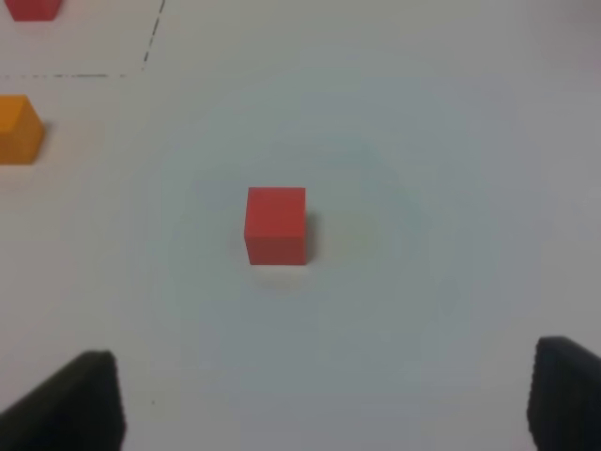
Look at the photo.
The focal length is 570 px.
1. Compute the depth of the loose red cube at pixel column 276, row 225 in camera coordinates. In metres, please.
0.338
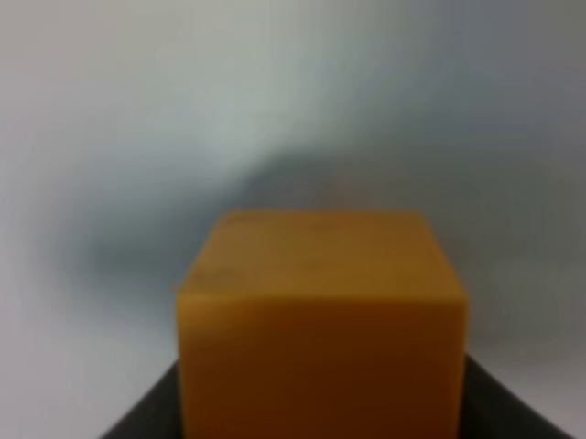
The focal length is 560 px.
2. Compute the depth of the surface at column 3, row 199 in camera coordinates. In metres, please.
0.143
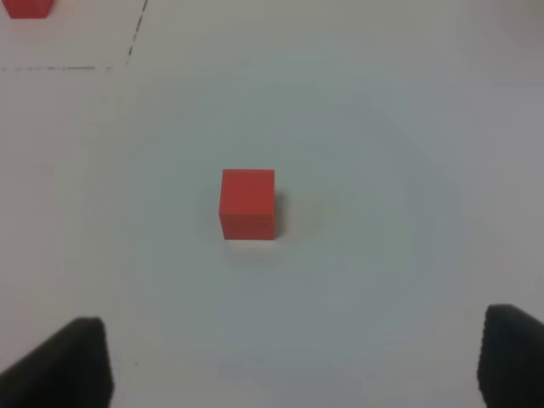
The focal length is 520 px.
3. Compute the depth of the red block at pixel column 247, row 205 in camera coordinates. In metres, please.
0.337
